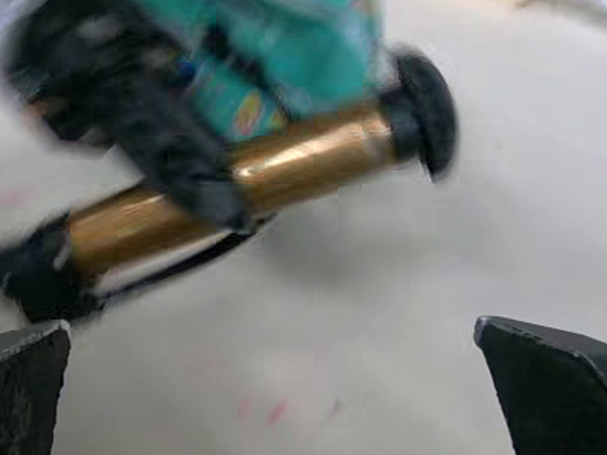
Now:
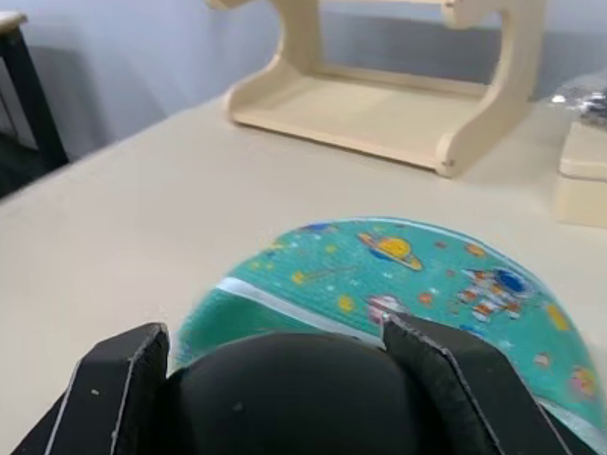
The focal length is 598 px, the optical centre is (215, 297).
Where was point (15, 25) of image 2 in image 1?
out of view
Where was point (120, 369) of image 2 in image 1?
on the gripper
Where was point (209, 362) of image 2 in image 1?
on the gripper
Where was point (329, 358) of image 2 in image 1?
on the gripper
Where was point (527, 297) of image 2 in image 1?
out of view
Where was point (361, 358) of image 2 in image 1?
on the gripper
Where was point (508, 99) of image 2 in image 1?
out of view
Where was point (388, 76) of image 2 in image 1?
out of view
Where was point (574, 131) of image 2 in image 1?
out of view
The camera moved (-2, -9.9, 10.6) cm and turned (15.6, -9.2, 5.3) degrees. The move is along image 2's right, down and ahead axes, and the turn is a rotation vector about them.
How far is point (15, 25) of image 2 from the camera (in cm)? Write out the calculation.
In image 1: out of view, so can't triangulate
Estimated depth ~ 137.8 cm
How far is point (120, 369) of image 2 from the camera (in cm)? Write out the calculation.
In image 1: it moves with the camera, so can't triangulate
Estimated depth ~ 7.5 cm
